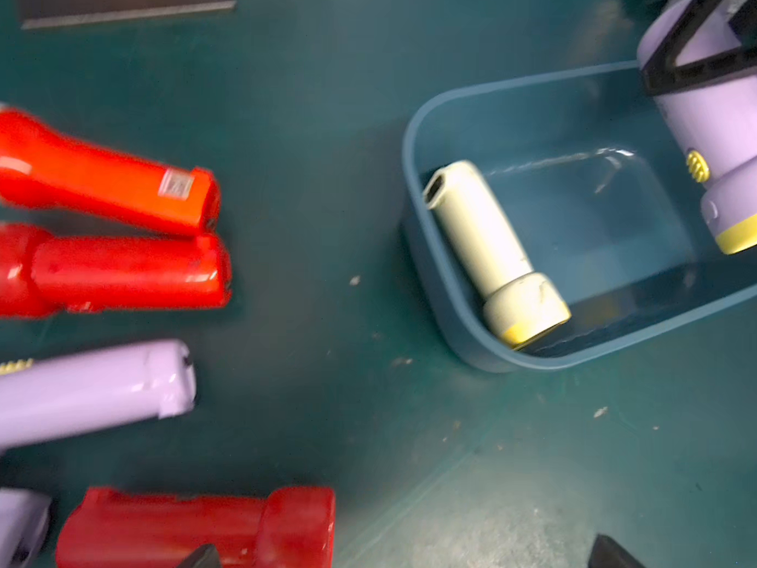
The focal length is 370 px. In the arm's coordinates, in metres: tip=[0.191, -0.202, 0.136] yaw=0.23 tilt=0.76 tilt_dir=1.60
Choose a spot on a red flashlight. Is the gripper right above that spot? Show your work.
Red flashlight: at (82, 171)
Going straight down, the gripper lands at: (362, 485)
Error right in the picture ≈ -0.157 m
Error up in the picture ≈ 0.154 m
Picture right, in the arm's axes = (cos(yaw), sin(yaw)) = (cos(0.23), sin(0.23)) = (0.974, 0.228)
Picture up, in the arm's axes = (-sin(yaw), cos(yaw)) = (-0.228, 0.974)
Move = error right × picture right + error up × picture up = -0.157 × (0.974, 0.228) + 0.154 × (-0.228, 0.974) = (-0.188, 0.114) m
Goal = tip + move = (0.191, -0.202) + (-0.188, 0.114) = (0.003, -0.088) m
Distance to move = √((-0.188)² + 0.114²) = 0.220 m
Lined up (within 0.02 m)? 0.220 ≥ 0.02, so no
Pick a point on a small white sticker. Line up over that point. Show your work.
Small white sticker: at (175, 183)
Going straight down, the gripper lands at: (362, 485)
Error right in the picture ≈ -0.113 m
Error up in the picture ≈ 0.155 m
Picture right, in the arm's axes = (cos(yaw), sin(yaw)) = (cos(0.23), sin(0.23)) = (0.974, 0.228)
Picture up, in the arm's axes = (-sin(yaw), cos(yaw)) = (-0.228, 0.974)
Move = error right × picture right + error up × picture up = -0.113 × (0.974, 0.228) + 0.155 × (-0.228, 0.974) = (-0.145, 0.125) m
Goal = tip + move = (0.191, -0.202) + (-0.145, 0.125) = (0.046, -0.077) m
Distance to move = √((-0.145)² + 0.125²) = 0.191 m
Lined up before moving (within 0.02 m)? 0.191 ≥ 0.02, so no
